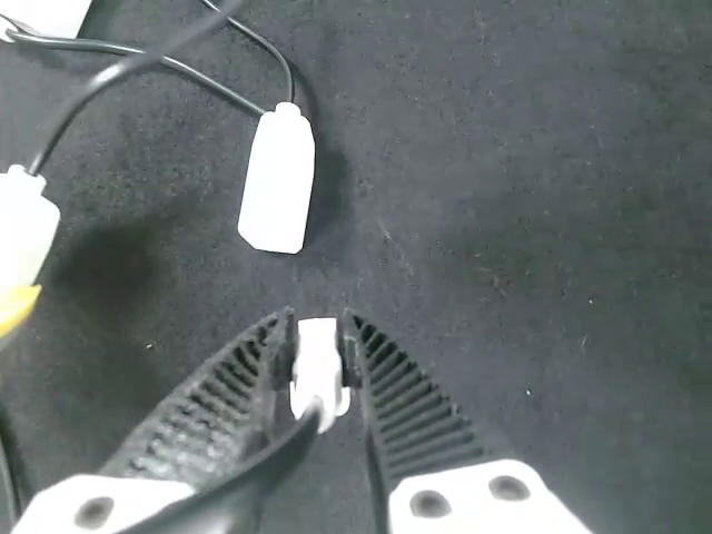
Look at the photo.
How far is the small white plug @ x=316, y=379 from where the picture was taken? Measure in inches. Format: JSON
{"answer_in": 4.6}
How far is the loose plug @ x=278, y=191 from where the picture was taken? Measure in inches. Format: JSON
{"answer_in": 7.6}
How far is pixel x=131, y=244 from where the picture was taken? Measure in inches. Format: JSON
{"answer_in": 8.6}
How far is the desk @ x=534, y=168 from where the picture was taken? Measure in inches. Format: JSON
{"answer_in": 7.8}
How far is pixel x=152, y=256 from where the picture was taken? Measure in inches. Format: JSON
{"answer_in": 8.5}
